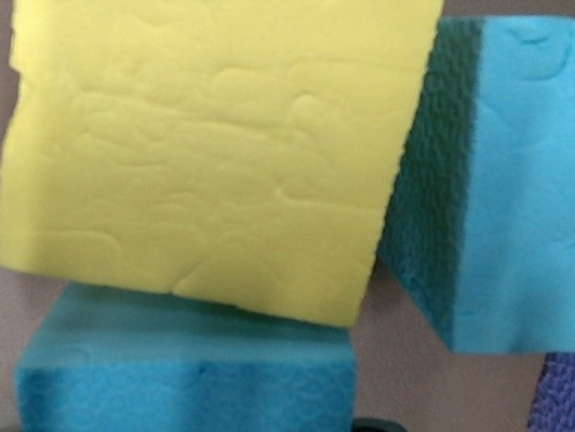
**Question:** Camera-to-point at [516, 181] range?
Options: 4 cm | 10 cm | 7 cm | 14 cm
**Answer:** 10 cm

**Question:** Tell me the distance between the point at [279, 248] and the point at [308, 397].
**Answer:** 3 cm

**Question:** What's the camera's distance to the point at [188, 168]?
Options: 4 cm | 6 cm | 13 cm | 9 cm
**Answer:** 9 cm

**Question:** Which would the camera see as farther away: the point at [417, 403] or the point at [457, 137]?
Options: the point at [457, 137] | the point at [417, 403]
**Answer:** the point at [417, 403]

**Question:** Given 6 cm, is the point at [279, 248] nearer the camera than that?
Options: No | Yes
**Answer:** No

